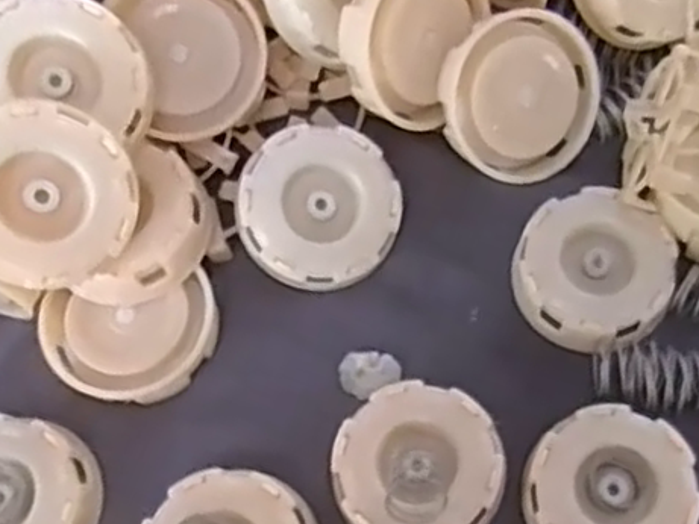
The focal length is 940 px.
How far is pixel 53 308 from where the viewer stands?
39.6cm

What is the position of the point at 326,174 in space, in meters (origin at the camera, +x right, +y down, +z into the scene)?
(-0.007, -0.035, 0.398)

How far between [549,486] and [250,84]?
0.200 metres

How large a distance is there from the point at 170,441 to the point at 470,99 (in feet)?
0.605

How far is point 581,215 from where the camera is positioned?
38.5 centimetres

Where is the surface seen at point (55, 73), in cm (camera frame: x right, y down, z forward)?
(-10.8, -6.9, 37.7)

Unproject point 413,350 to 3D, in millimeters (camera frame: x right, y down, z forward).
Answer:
(28, 37, 388)

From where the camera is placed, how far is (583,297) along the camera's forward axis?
0.372 meters

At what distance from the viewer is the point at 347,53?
14.95 inches

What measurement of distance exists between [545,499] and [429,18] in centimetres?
19.4

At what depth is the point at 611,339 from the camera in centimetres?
36.7

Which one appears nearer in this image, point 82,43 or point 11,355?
point 82,43

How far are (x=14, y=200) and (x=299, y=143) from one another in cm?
10.8

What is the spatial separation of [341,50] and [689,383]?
0.189 m

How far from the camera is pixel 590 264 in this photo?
0.382 metres

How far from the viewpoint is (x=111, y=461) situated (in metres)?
0.386

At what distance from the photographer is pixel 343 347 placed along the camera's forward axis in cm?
39.3

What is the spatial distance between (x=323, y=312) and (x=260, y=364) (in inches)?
1.34

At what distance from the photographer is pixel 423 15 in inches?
15.00
